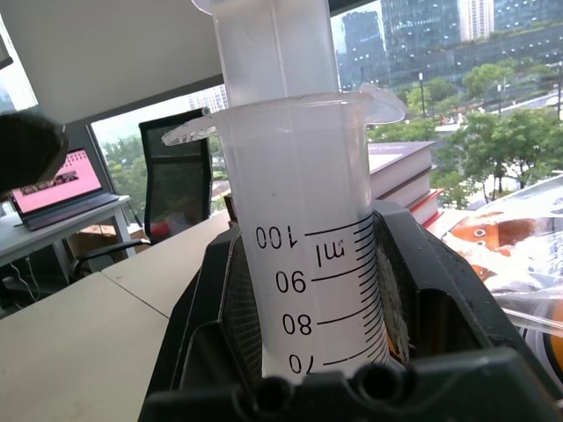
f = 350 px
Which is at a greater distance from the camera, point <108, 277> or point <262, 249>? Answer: Point <108, 277> is further away.
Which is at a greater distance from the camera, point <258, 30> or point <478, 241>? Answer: Point <478, 241> is further away.
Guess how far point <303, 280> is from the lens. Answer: Looks like 7.7 centimetres.
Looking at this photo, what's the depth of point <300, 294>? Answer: It's roughly 7.8 centimetres from the lens.
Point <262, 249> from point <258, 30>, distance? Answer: ~4.7 centimetres
